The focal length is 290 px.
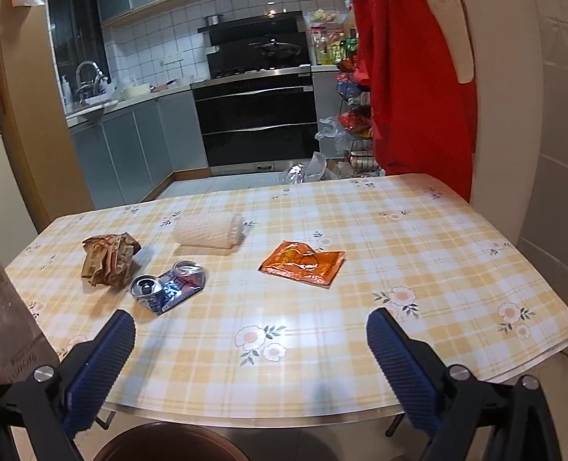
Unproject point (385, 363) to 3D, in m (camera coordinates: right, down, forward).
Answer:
(0.039, 0.049, 0.097)

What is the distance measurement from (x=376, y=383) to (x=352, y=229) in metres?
0.319

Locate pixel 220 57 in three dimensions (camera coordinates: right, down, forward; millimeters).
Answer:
(-516, -1524, 2199)

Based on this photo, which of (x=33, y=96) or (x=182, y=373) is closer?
(x=182, y=373)

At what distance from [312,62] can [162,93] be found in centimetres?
125.1

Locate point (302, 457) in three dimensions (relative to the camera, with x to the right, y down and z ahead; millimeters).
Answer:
(63, 569, 573)

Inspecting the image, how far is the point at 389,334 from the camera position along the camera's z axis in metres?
0.097

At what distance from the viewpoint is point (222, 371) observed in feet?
1.002

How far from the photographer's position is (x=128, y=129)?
1.675 m

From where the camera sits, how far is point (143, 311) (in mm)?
398

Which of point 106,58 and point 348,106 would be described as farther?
point 106,58

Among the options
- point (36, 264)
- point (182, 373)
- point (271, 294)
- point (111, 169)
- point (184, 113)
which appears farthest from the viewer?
point (184, 113)

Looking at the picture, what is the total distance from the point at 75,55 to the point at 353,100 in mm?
2566

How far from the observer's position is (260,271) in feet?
1.512

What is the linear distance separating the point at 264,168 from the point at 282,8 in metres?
1.480

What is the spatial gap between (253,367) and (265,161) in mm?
2086

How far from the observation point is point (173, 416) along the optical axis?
0.833 ft

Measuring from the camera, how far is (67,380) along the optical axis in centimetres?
5.9

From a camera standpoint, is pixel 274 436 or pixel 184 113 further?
pixel 184 113

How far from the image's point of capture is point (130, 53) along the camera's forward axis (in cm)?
227.8

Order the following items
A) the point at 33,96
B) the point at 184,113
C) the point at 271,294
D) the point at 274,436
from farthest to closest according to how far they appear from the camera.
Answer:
the point at 184,113 > the point at 33,96 > the point at 274,436 > the point at 271,294

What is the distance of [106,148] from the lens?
1466 millimetres

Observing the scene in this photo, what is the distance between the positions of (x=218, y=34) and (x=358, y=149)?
1.660m
